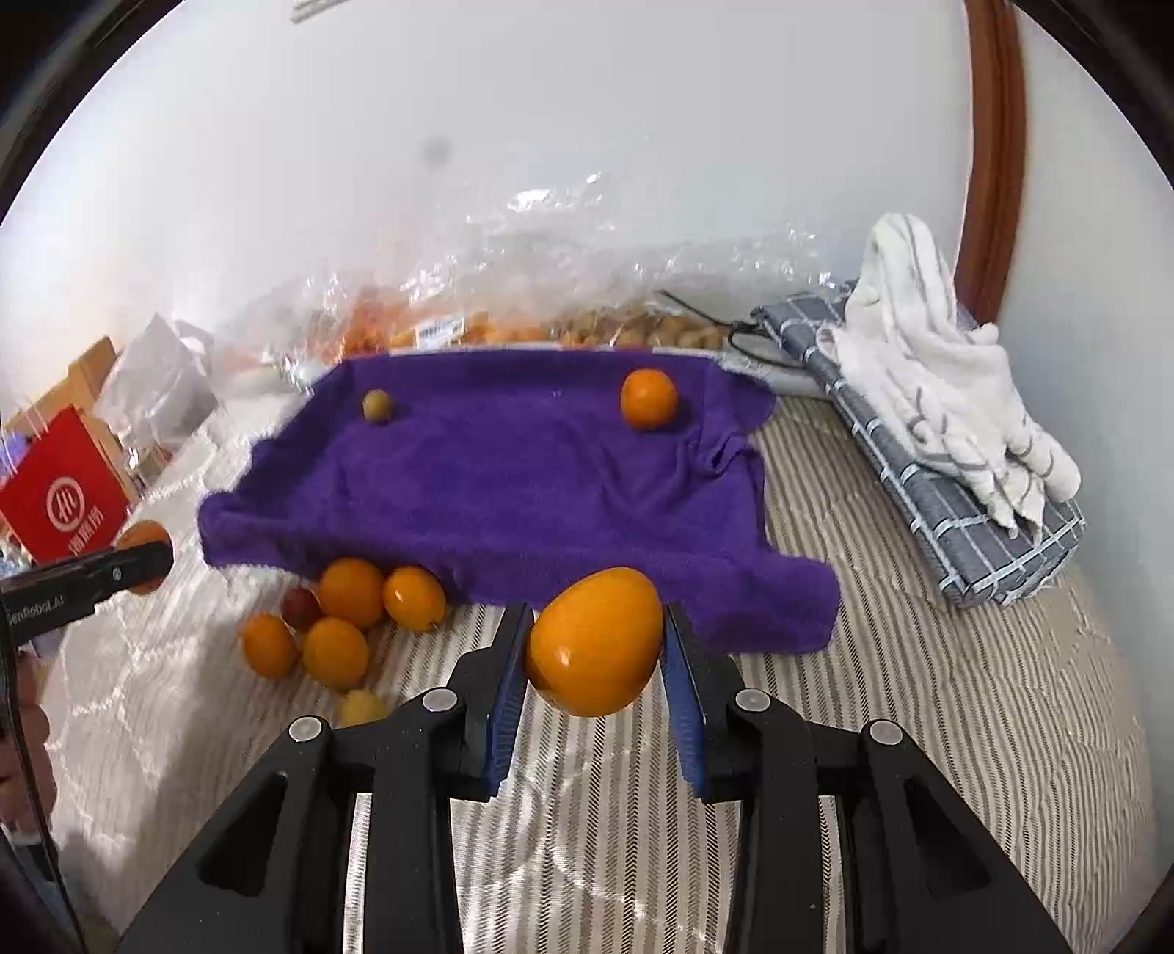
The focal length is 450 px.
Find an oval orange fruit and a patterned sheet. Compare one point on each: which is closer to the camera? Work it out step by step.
Oval orange fruit: at (593, 650), depth ≈ 9.7 cm
Patterned sheet: at (593, 853), depth ≈ 13.6 cm
Comparison: 9.7 < 13.6
Closer: oval orange fruit
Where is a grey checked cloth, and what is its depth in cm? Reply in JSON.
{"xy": [976, 561], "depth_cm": 19.3}
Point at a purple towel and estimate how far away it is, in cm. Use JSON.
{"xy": [507, 478], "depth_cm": 28.7}
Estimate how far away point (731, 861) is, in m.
0.130
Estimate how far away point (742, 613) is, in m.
0.194
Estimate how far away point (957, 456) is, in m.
0.223
